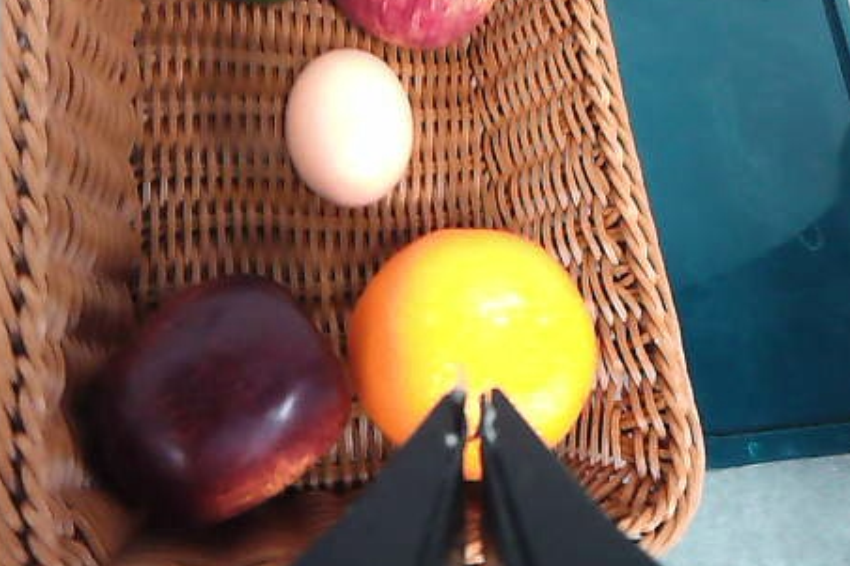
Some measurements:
If you convert top-origin pixel y to y-up coordinates using y' = height - y, which has the larger y', the egg at column 350, row 126 or the orange at column 471, row 311? -> the egg
If the picture loses rows of pixels from its bottom, does the orange at column 471, row 311 outlast the egg at column 350, row 126? -> no
